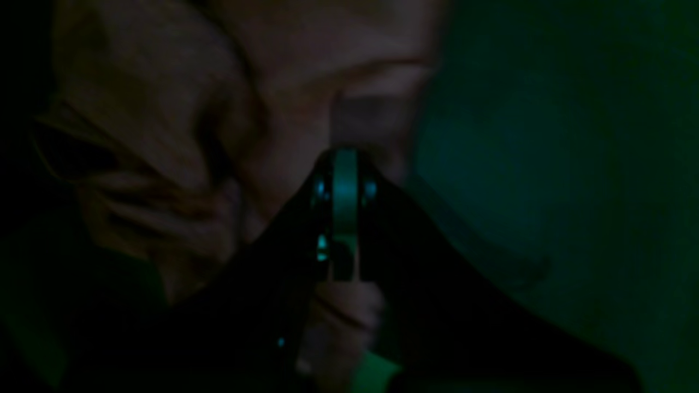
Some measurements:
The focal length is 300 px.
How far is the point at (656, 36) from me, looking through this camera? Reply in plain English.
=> That's 0.105 metres.
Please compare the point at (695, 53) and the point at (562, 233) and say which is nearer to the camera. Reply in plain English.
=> Should be the point at (695, 53).
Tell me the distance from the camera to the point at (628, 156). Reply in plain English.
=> Roughly 0.121 metres.
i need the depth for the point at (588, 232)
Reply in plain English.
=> Looks like 0.136 metres.
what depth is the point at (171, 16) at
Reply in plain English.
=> 0.122 metres, roughly.
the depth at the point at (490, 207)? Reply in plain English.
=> It's about 0.143 metres away.
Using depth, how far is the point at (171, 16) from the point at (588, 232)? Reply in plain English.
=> I get 0.204 metres.
